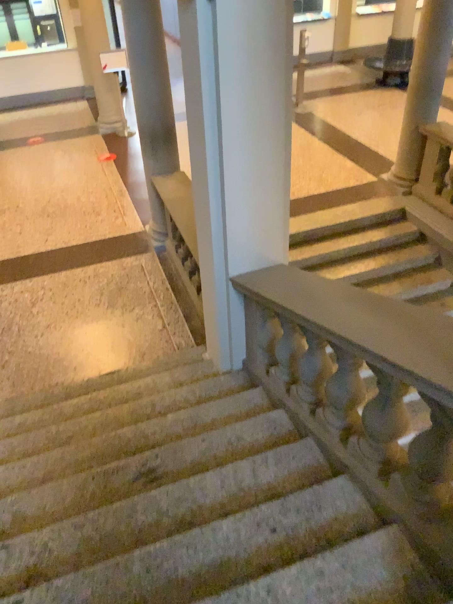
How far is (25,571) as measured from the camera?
2.05m

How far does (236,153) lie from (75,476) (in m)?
1.92

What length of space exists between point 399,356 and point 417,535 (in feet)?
2.22

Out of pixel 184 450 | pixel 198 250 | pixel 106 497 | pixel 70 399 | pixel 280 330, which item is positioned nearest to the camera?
pixel 106 497

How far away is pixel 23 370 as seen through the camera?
4.32 meters

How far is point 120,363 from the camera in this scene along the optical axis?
4.31 meters

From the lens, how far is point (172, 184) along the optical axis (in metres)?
4.91

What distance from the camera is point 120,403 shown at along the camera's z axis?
3533 mm

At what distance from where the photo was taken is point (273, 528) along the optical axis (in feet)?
6.57

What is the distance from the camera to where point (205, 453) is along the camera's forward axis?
2705 mm

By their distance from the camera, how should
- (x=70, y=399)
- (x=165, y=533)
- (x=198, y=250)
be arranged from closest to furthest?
(x=165, y=533)
(x=198, y=250)
(x=70, y=399)

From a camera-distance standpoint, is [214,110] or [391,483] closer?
[391,483]

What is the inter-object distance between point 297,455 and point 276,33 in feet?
6.69

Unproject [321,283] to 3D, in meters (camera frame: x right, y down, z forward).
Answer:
(0.49, -0.06, 2.57)

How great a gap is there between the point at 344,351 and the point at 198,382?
1.95m

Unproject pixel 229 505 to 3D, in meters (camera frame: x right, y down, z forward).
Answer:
(0.02, 0.95, 2.26)

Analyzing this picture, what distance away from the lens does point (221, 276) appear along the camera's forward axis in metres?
3.06

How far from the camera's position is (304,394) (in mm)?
2695

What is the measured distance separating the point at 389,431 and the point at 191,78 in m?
1.84

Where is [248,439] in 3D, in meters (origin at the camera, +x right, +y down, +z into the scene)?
(0.12, 0.80, 2.78)

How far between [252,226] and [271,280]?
39 centimetres

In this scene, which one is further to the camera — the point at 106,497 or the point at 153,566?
the point at 106,497

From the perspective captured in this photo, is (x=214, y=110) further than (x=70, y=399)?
No
